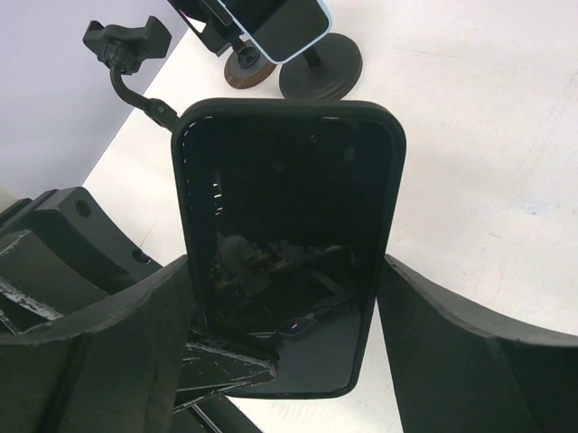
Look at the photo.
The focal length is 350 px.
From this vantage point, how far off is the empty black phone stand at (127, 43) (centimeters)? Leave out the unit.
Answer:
28.7
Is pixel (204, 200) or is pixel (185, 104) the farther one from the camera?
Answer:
pixel (185, 104)
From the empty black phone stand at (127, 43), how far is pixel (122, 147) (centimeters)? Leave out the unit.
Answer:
34.4
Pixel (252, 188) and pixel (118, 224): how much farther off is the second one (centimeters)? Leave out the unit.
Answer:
41.4
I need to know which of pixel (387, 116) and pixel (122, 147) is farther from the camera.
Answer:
pixel (122, 147)
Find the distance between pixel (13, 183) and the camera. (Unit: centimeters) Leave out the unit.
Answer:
58.8
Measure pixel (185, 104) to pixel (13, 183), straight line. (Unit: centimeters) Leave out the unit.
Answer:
32.6
